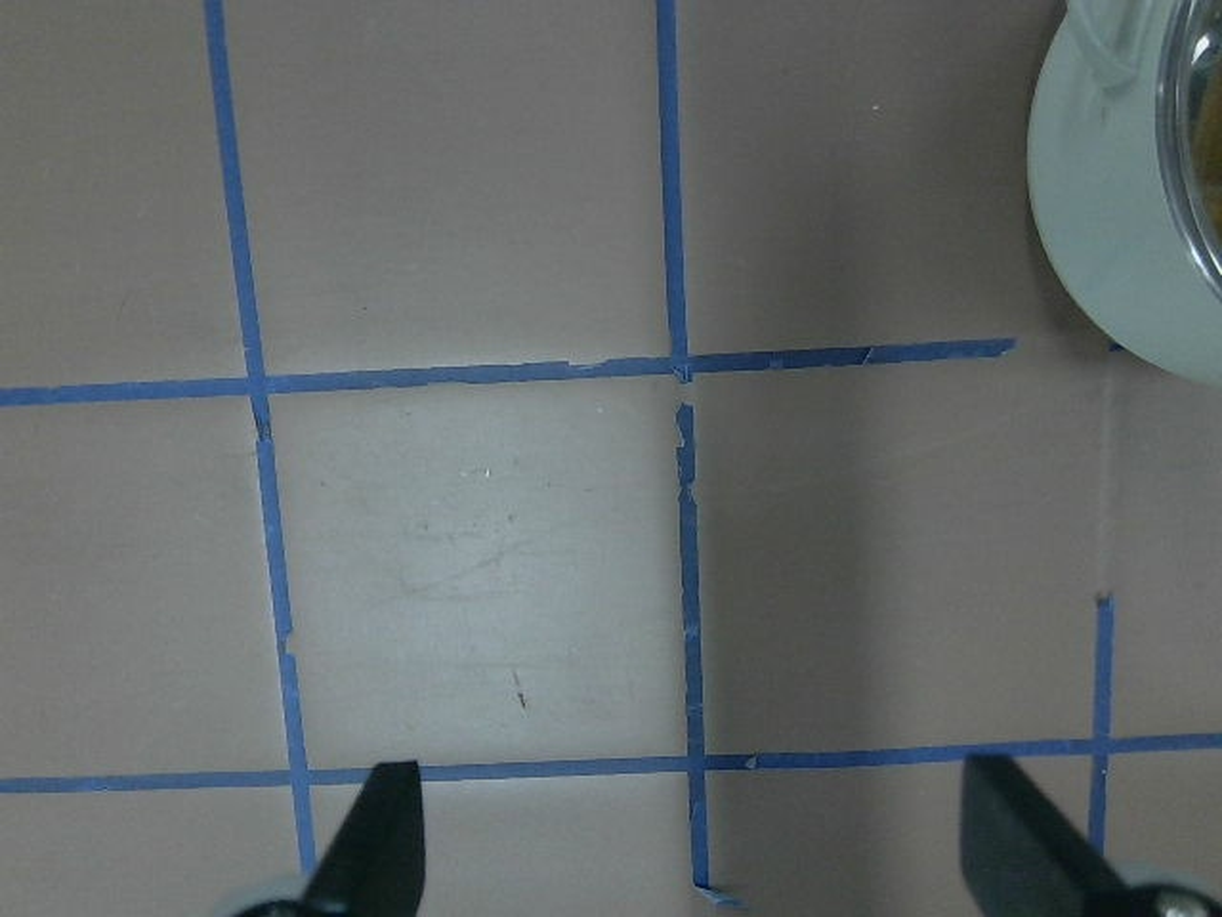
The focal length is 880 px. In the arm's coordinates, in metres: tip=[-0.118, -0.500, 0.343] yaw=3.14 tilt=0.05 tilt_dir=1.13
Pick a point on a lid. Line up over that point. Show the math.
Lid: at (1194, 191)
Spot straight below the gripper: (651, 468)
Gap right in the image ≈ 0.213 m
Gap up in the image ≈ 0.131 m
Image right, in the arm's axes = (cos(yaw), sin(yaw)) = (cos(3.14), sin(3.14)) = (-1.000, 0.002)
Image up, in the arm's axes = (-sin(yaw), cos(yaw)) = (-0.002, -1.000)
Move = gap right × image right + gap up × image up = 0.213 × (-1.000, 0.002) + 0.131 × (-0.002, -1.000) = (-0.213, -0.131) m
Target = tip + move = (-0.118, -0.500) + (-0.213, -0.131) = (-0.331, -0.631) m
Length of the move = √((-0.213)² + (-0.131)²) = 0.250 m
Already lined up (within 0.02 m)? 0.250 ≥ 0.02, so no
